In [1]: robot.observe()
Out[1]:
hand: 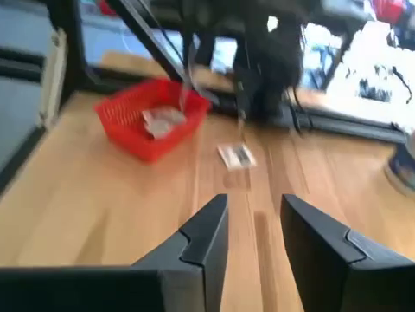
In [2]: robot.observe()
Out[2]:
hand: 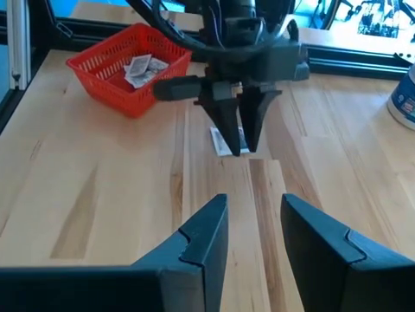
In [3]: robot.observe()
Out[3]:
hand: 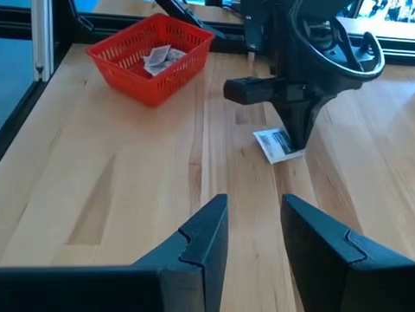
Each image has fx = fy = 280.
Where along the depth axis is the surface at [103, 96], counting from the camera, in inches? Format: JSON {"estimate_in": 16.3}
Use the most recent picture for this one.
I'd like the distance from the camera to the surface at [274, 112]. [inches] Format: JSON {"estimate_in": 16.0}
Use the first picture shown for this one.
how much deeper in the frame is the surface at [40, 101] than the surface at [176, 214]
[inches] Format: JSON {"estimate_in": 3.1}
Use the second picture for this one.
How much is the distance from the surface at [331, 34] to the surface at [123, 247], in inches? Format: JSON {"estimate_in": 24.3}
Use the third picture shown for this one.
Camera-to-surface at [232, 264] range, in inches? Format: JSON {"estimate_in": 10.5}
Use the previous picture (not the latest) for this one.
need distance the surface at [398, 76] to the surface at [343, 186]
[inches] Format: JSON {"estimate_in": 13.3}
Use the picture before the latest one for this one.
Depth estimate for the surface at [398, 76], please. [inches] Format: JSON {"estimate_in": 21.4}
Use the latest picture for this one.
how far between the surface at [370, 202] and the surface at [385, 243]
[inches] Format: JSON {"estimate_in": 2.0}
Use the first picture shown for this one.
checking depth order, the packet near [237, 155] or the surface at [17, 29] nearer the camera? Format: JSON {"estimate": "packet near [237, 155]"}
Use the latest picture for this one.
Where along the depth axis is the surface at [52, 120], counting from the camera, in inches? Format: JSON {"estimate_in": 15.1}
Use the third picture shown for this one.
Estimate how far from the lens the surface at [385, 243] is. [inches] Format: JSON {"estimate_in": 11.1}
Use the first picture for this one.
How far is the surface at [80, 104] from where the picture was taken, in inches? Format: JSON {"estimate_in": 19.9}
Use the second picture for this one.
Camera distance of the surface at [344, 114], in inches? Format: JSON {"estimate_in": 18.4}
